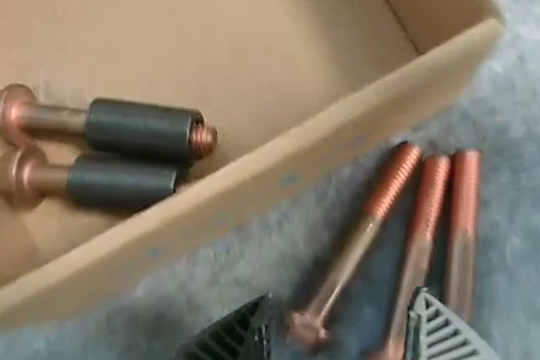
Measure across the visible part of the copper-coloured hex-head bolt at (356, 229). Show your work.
Physical size ≈ 7.5 cm
Endpoints: (300, 343), (399, 144)
Size in pixels = √((399 − 300)² + (343 − 144)²) = 222 px
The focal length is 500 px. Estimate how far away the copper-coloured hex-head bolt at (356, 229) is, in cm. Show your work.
Distance = focal length × physical size ÷ size in pixels = 500 × 7.5 ÷ 222 = 16.9 cm
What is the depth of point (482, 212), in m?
0.173
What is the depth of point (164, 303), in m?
0.176
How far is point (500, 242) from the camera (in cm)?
17.2
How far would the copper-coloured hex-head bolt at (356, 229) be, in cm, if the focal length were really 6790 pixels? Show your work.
Distance = focal length × physical size ÷ size in pixels = 6790 × 7.5 ÷ 222 = 229.4 cm
